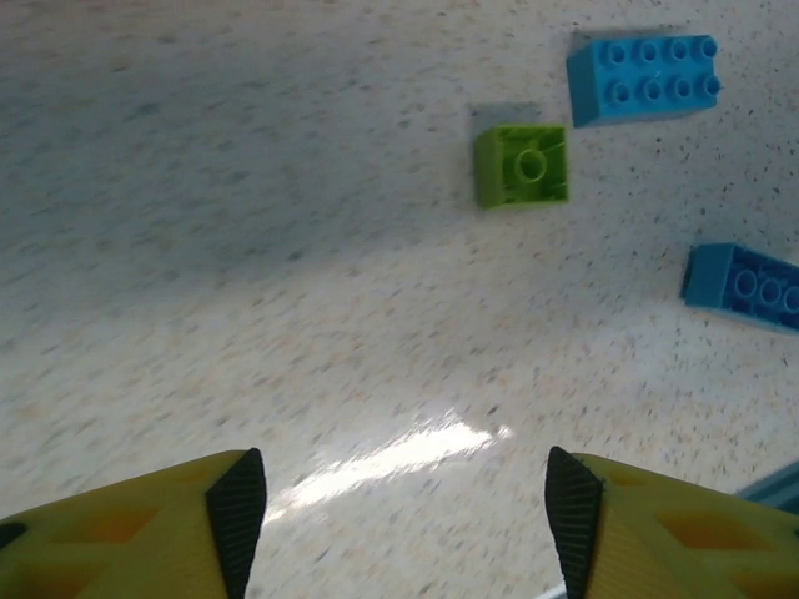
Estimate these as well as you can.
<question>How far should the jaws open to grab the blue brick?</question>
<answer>1.3 inches</answer>
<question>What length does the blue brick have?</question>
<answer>2.6 inches</answer>
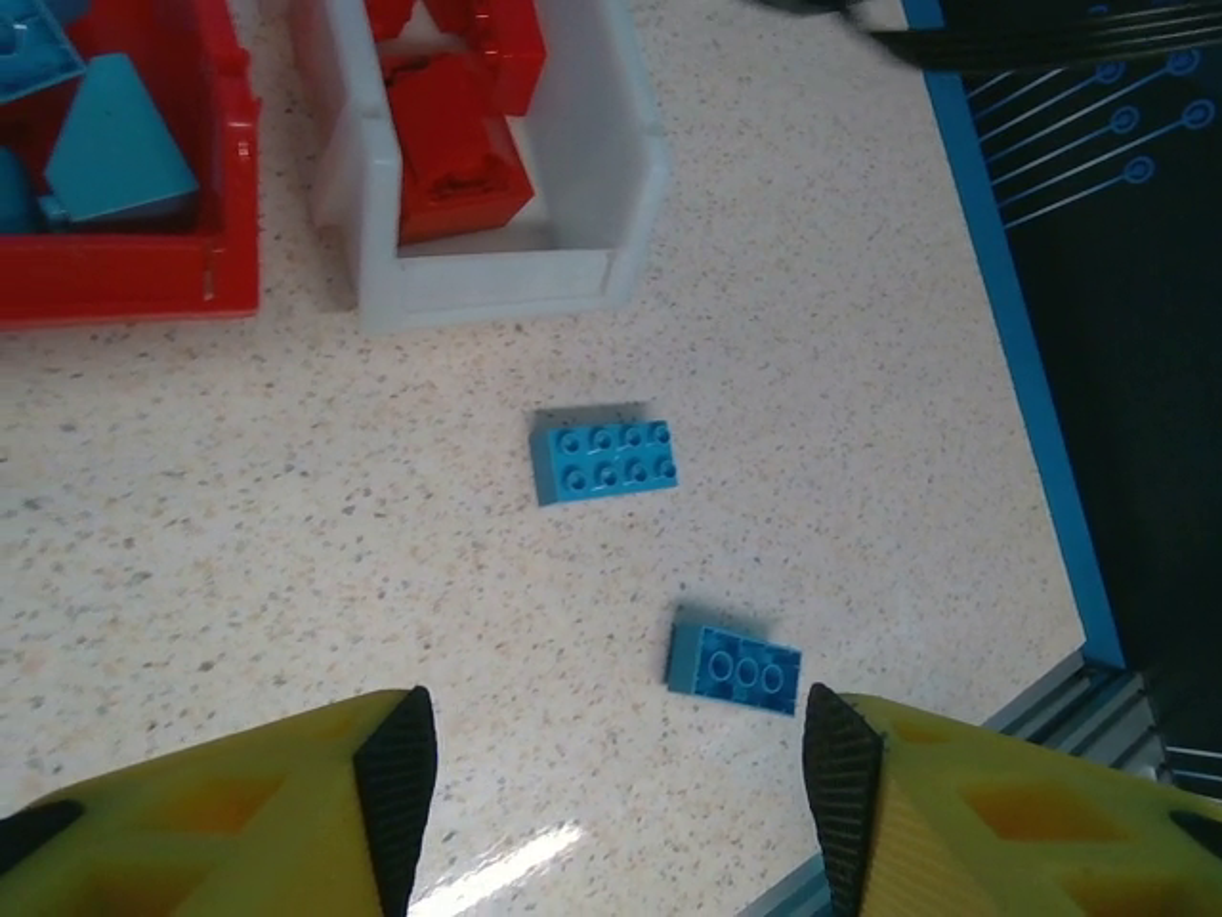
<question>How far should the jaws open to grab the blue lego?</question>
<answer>1.2 inches</answer>
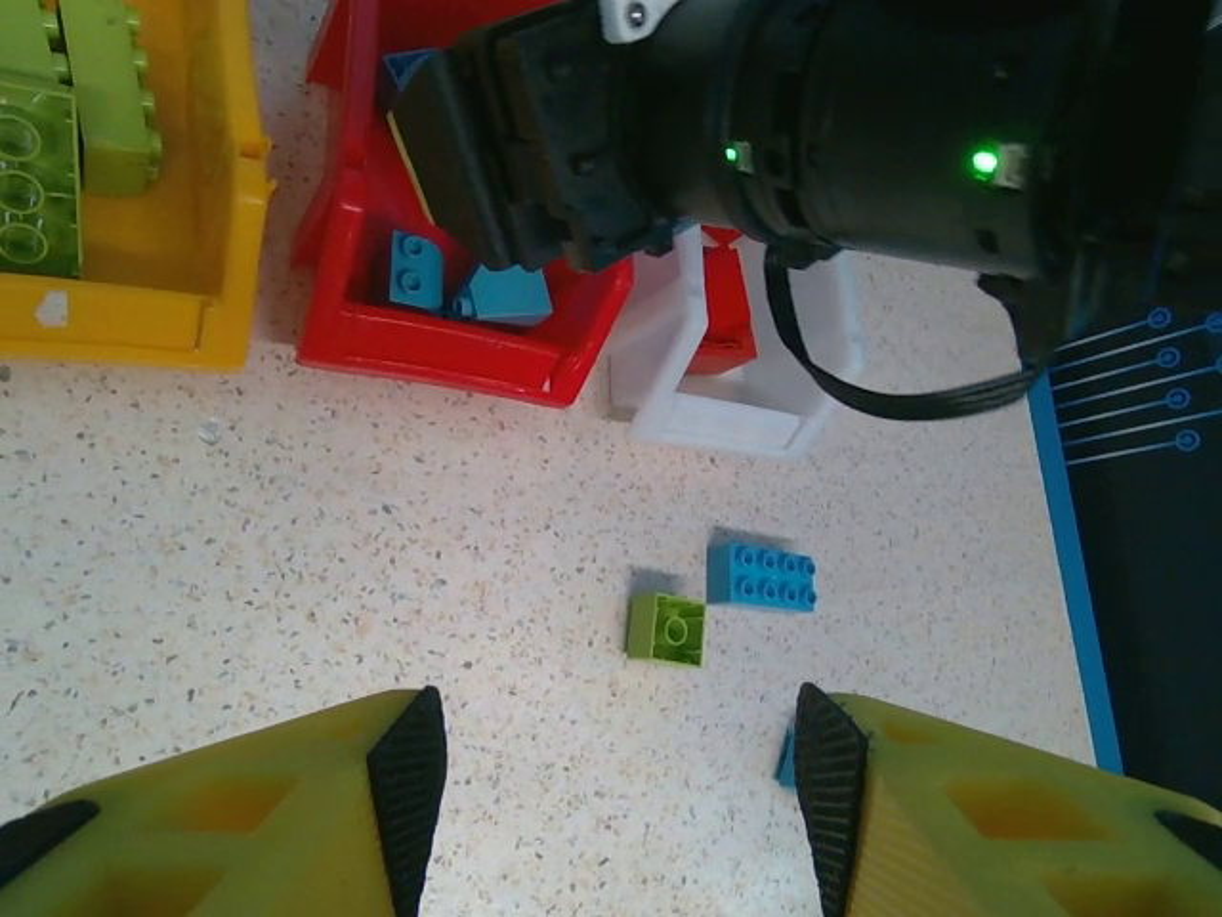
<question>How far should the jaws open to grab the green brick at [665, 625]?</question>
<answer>1.5 inches</answer>
